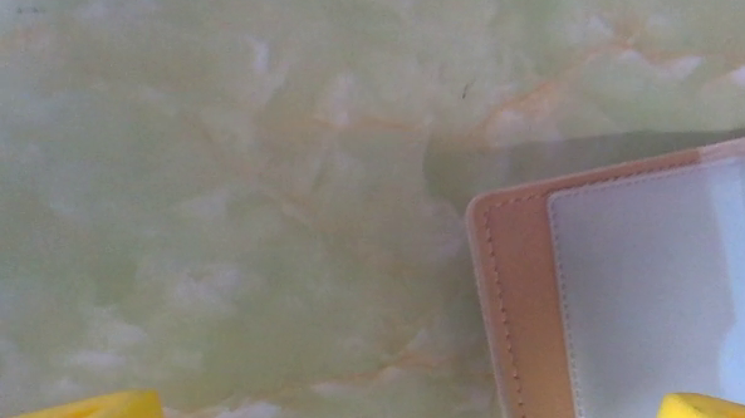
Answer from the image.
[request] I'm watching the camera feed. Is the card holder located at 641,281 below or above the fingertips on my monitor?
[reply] above
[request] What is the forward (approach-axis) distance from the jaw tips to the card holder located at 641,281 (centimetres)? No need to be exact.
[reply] 3cm
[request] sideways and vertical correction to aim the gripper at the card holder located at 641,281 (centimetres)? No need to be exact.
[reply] 6cm to the right; 0cm up
